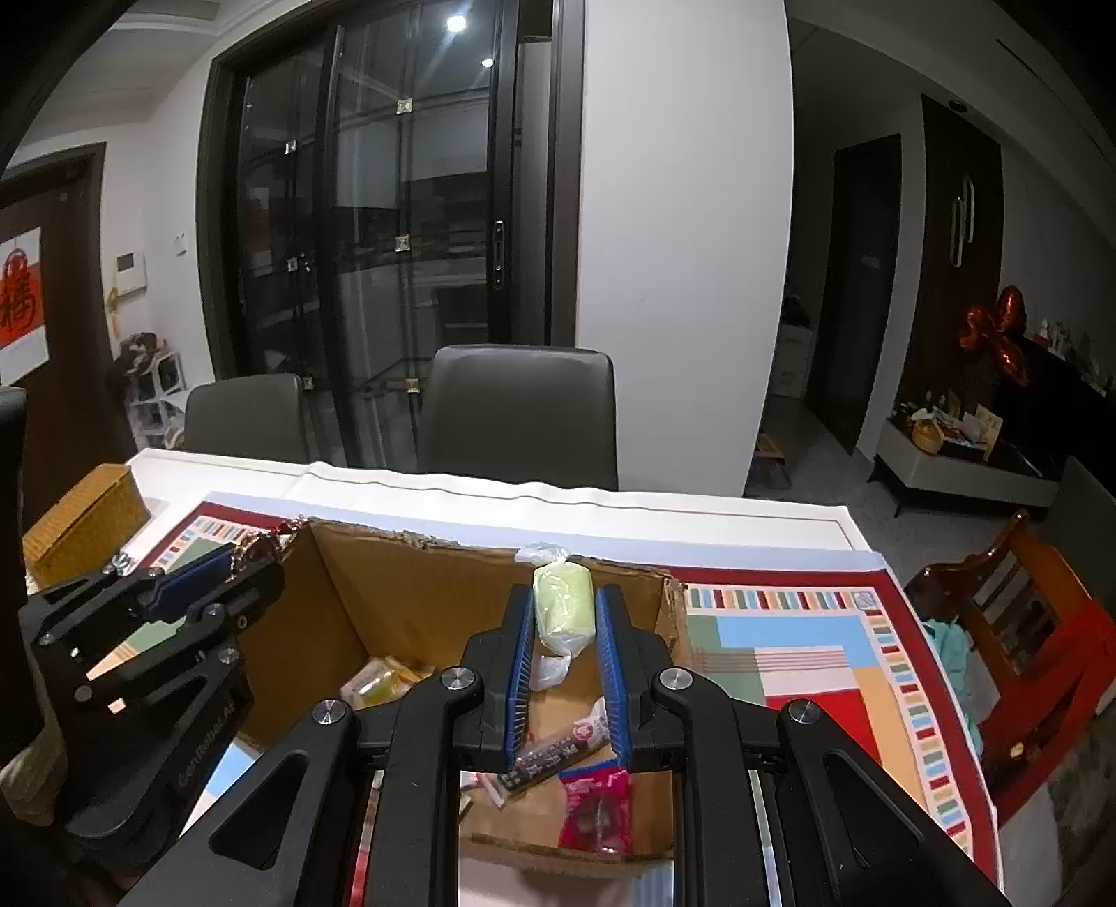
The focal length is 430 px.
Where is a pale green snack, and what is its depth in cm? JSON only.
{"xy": [563, 587], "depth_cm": 12.1}
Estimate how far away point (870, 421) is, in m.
2.061
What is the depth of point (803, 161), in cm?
220.3
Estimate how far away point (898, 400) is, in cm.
177.5
